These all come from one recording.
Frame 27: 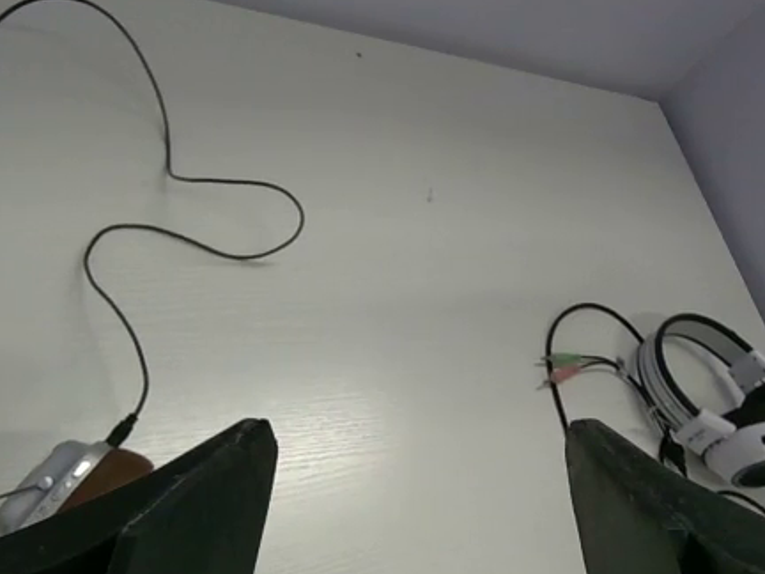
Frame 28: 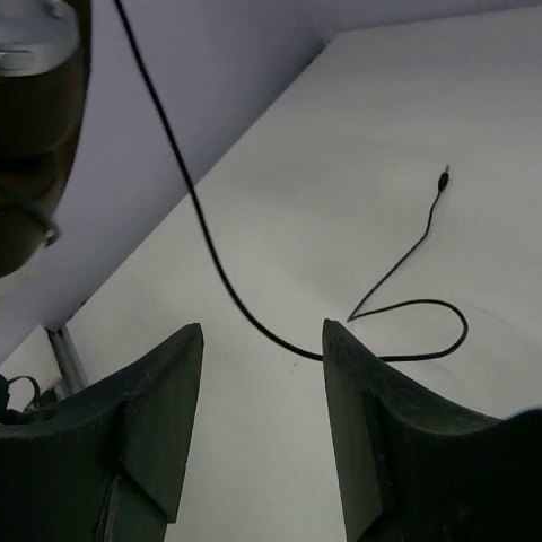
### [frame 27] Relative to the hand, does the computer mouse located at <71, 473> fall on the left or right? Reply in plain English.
Left, judging by the image.

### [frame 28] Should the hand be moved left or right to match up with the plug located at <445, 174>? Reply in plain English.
Hmm, right.

